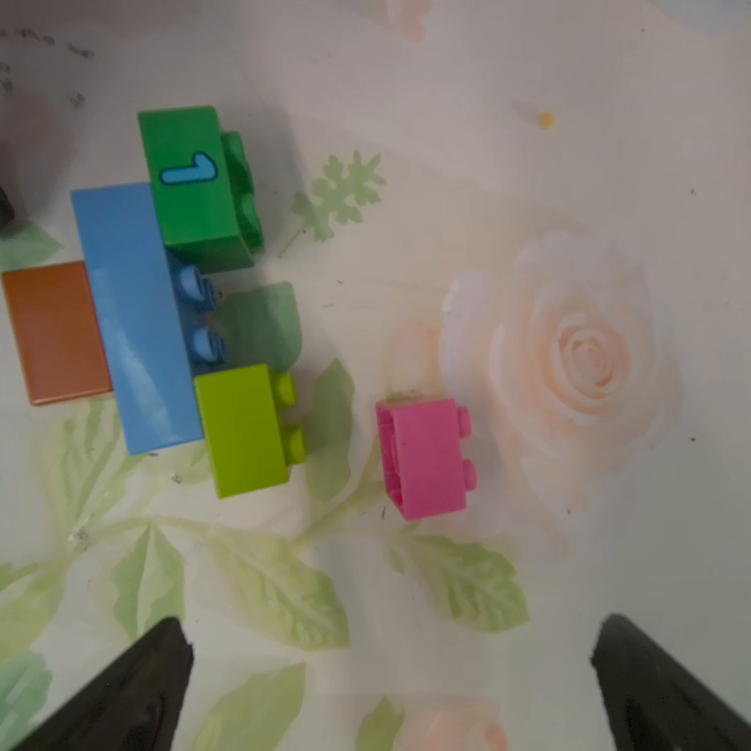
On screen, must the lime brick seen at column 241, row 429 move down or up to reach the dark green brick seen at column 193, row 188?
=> Up
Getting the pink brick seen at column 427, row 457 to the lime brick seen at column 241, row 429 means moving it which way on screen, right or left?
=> Left
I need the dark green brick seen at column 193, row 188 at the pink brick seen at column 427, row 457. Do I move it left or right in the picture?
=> Right
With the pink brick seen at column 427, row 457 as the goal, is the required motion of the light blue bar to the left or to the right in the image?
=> Right
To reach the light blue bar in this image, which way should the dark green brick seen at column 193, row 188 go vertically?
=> Down
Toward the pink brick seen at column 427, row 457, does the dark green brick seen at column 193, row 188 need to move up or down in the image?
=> Down
